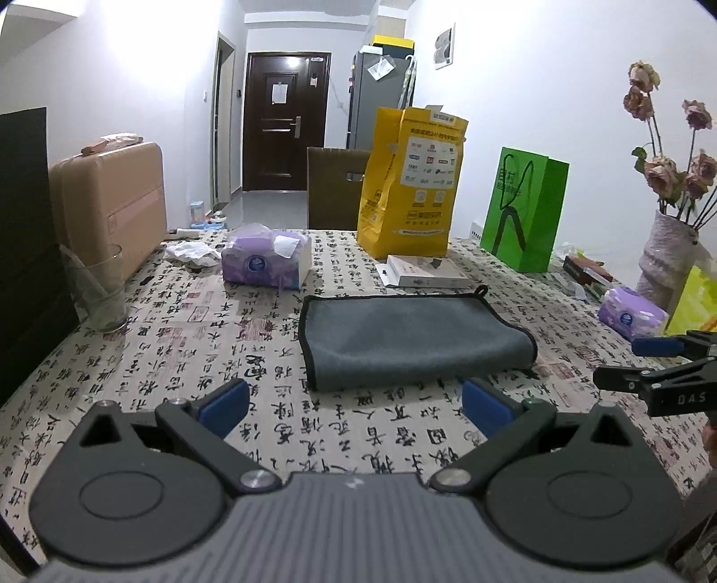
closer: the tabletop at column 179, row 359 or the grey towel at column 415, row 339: tabletop
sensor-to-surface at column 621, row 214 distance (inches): 29.0
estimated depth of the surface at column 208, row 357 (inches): 14.3
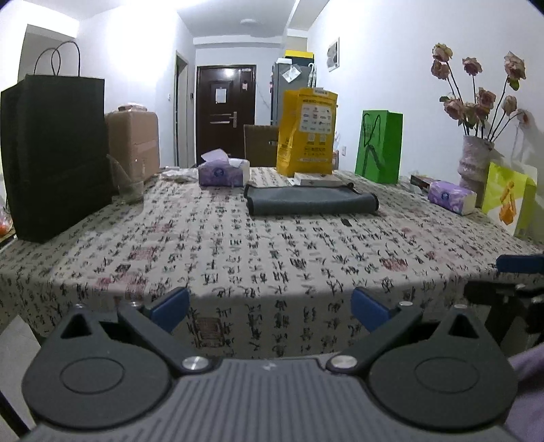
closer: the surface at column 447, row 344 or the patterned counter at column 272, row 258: surface at column 447, row 344
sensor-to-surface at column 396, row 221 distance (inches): 19.7
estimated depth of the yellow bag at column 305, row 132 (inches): 30.3
